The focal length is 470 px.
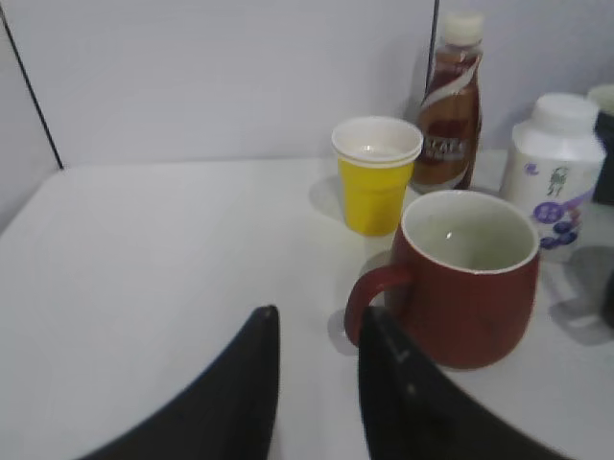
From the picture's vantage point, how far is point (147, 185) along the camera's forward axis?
482mm

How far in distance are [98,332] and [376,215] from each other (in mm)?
225

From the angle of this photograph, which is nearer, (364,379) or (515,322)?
(364,379)

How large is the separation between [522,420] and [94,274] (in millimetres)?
316

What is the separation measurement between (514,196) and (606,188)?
0.417ft

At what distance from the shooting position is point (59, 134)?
0.493m

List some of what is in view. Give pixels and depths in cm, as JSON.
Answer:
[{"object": "red cup", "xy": [470, 279], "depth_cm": 25.4}]

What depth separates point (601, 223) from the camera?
1.328 ft

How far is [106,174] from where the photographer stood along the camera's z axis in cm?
50.3

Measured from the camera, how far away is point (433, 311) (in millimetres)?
276

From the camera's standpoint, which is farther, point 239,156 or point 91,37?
point 239,156

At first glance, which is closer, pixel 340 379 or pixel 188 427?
pixel 188 427

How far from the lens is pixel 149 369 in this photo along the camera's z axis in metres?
0.302

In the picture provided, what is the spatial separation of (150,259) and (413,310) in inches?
8.69

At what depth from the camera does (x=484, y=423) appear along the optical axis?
0.071 m

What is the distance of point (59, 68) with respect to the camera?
0.452 meters

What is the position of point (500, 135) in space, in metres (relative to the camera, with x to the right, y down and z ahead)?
(0.208, -0.085, 0.512)

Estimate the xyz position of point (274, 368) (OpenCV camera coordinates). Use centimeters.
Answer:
(-0.7, 3.5, 10.7)
